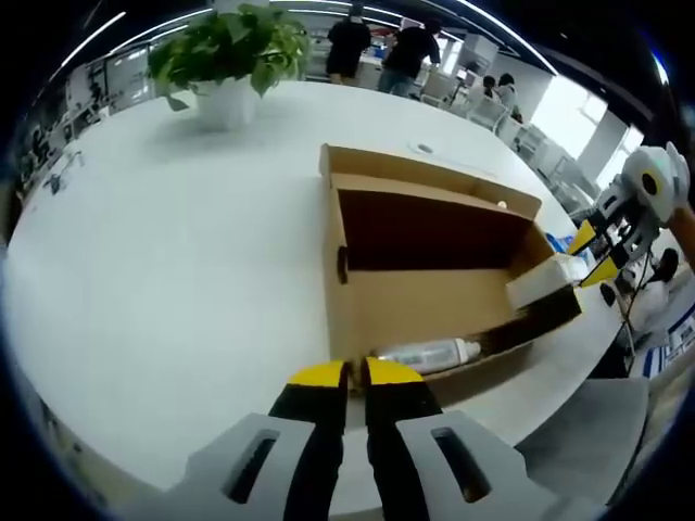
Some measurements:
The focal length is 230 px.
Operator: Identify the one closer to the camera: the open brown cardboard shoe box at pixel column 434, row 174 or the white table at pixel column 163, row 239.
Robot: I'd say the white table.
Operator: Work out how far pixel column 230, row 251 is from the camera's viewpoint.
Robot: The depth is 22.9 centimeters.
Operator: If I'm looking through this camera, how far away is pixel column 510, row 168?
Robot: I'd estimate 64.9 centimeters.
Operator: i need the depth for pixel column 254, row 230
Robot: Roughly 25.2 centimeters from the viewpoint.
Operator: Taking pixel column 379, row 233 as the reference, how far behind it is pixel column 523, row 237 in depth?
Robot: Looks like 4.2 centimeters.
